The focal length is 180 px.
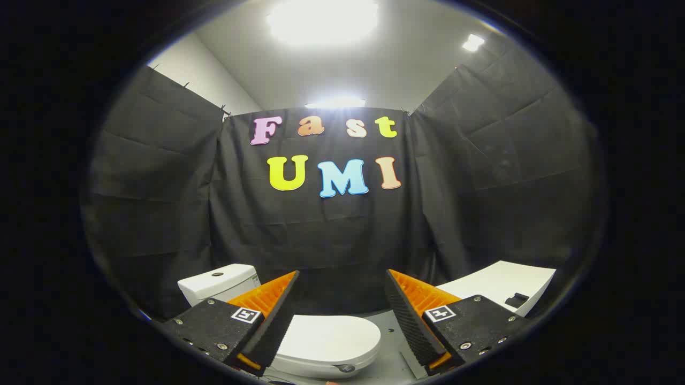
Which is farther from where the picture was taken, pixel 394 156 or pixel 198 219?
pixel 394 156

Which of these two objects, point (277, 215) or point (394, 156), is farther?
point (394, 156)

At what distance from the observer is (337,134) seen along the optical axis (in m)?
1.465

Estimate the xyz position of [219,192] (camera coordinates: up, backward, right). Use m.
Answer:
(0.062, -1.102, -0.990)

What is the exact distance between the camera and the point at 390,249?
3.788 ft

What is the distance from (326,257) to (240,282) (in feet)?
2.319

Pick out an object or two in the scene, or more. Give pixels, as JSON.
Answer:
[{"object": "tank", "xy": [217, 282]}, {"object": "white counter", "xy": [500, 284]}, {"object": "closed toilet lid", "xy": [332, 337]}]

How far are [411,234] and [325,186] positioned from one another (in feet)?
2.430

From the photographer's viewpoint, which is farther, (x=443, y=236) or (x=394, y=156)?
(x=394, y=156)

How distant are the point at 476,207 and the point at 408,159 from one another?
2.576 ft

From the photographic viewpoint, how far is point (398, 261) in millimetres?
1140

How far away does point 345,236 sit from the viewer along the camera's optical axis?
1149mm

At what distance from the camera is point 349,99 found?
3172mm

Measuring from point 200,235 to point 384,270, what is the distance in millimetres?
1330

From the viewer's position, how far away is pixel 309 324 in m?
0.510

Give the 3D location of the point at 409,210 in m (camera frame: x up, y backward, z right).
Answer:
(-0.096, -1.254, 0.462)

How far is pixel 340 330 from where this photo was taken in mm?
474

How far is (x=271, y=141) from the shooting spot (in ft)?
4.616
